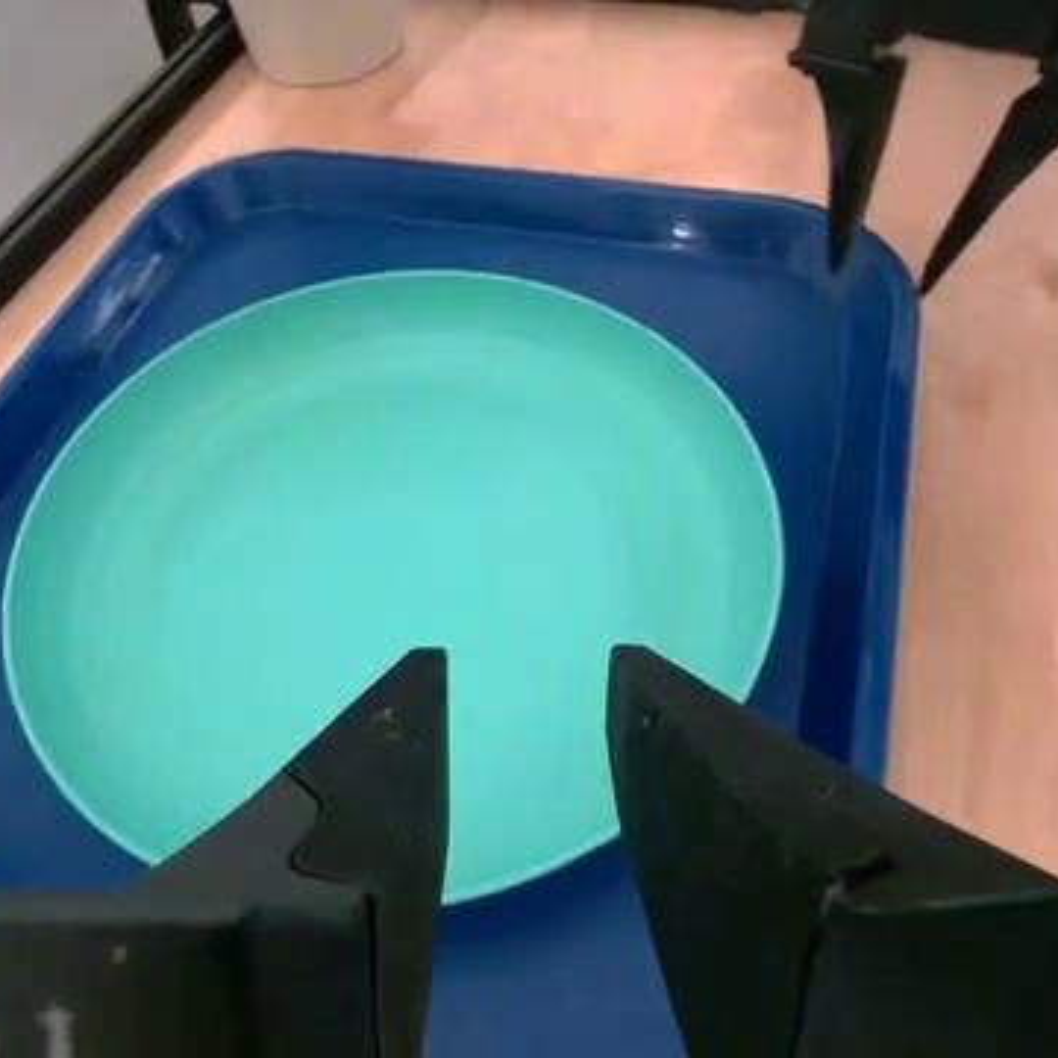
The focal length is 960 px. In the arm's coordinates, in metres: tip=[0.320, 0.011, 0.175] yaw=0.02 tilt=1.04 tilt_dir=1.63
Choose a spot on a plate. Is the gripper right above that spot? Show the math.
Plate: pixel (371, 530)
Going straight down, the gripper lands at: (529, 1049)
Gap right in the image ≈ -0.048 m
Gap up in the image ≈ 0.173 m
Image right, in the arm's axes = (cos(yaw), sin(yaw)) = (cos(0.02), sin(0.02)) = (1.000, 0.020)
Image up, in the arm's axes = (-sin(yaw), cos(yaw)) = (-0.020, 1.000)
Move = gap right × image right + gap up × image up = -0.048 × (1.000, 0.020) + 0.173 × (-0.020, 1.000) = (-0.051, 0.172) m
Goal = tip + move = (0.320, 0.011) + (-0.051, 0.172) = (0.269, 0.183) m
Distance to move = √((-0.051)² + 0.172²) = 0.179 m
Lined up (within 0.02 m)? 0.179 ≥ 0.02, so no
